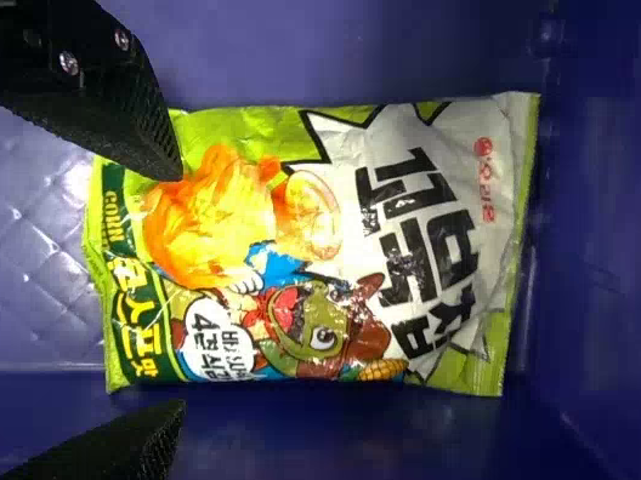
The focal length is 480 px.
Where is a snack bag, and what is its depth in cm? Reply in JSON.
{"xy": [327, 243], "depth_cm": 23.0}
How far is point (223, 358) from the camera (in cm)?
24.4
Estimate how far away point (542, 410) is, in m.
0.271
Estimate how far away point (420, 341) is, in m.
0.252
